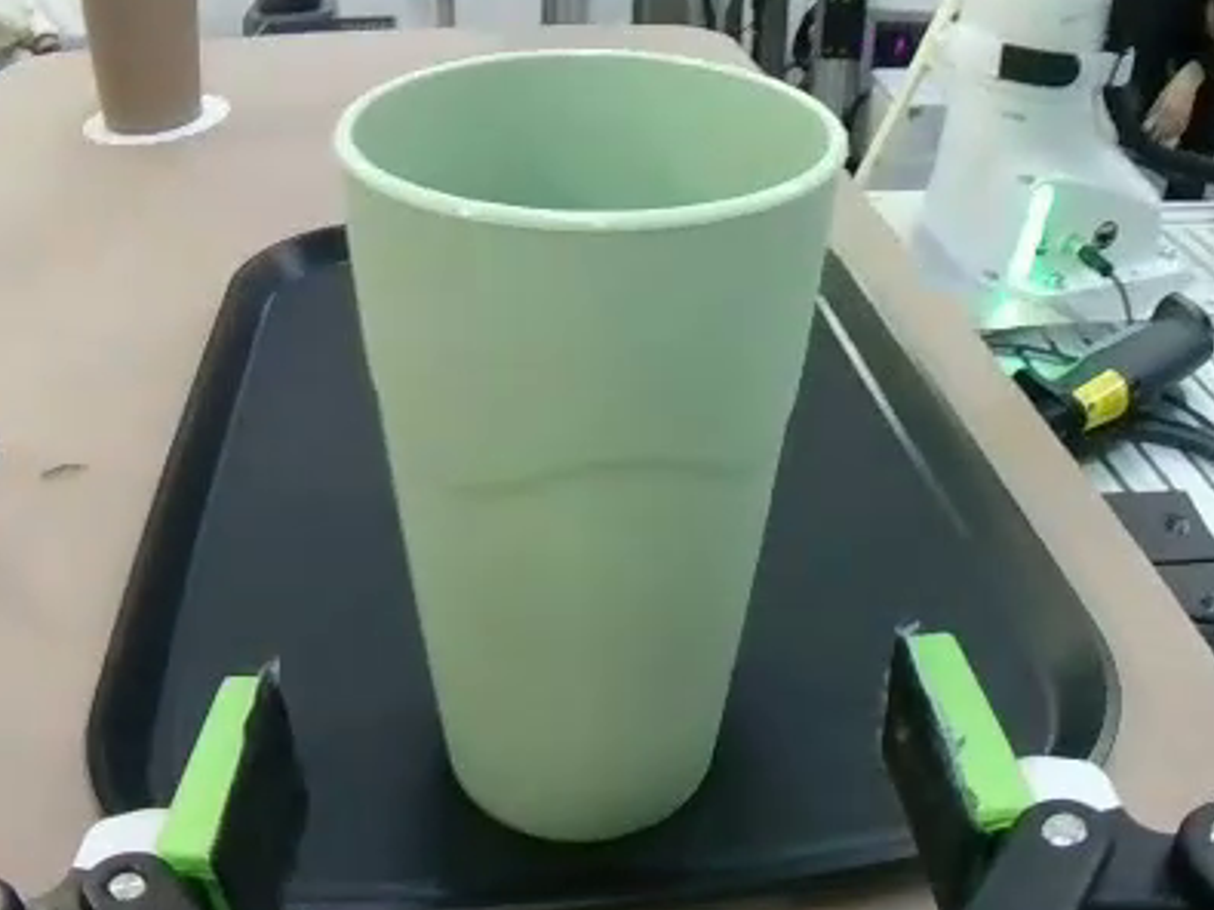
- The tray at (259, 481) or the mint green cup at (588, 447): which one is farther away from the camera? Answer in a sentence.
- Comparing how far the tray at (259, 481) and the mint green cup at (588, 447) are from the camera, the farther is the tray.
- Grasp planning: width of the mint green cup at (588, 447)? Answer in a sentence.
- The real width of the mint green cup at (588, 447) is roughly 7.0cm.
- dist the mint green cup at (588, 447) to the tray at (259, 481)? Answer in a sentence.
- The 3D distance between the mint green cup at (588, 447) and the tray at (259, 481) comes to 21.5cm.
